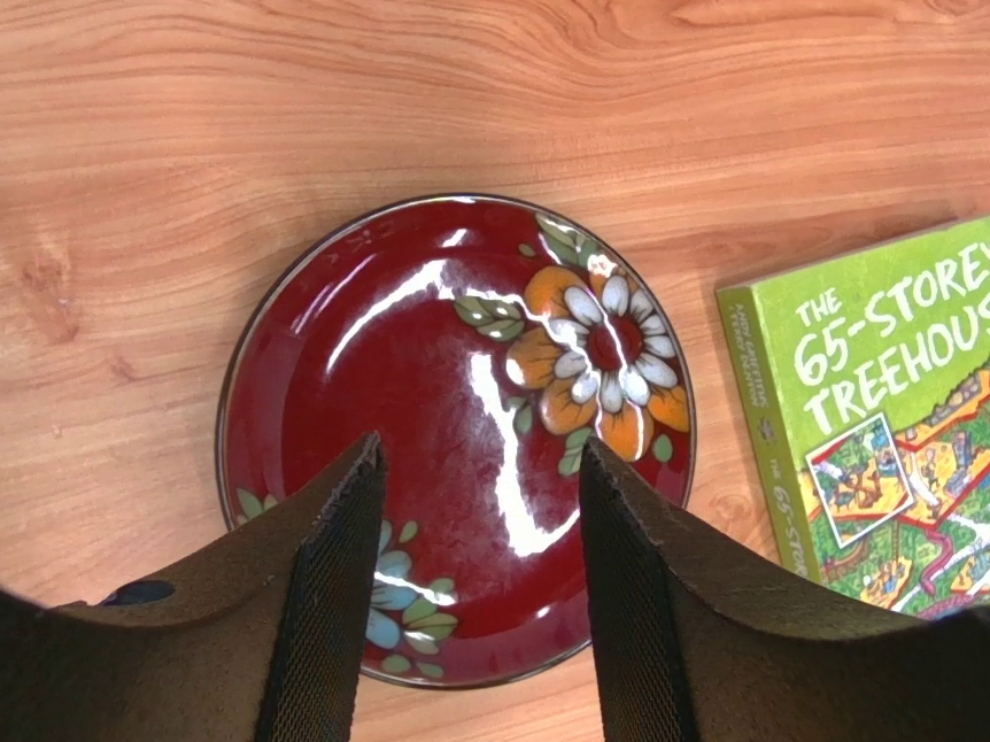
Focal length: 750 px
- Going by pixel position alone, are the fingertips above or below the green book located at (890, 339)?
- below
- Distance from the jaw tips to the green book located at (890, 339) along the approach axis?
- 10.5 cm
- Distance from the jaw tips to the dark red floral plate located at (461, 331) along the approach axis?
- 8.1 cm
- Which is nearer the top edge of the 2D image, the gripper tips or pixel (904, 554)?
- the gripper tips
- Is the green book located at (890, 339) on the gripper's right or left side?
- right
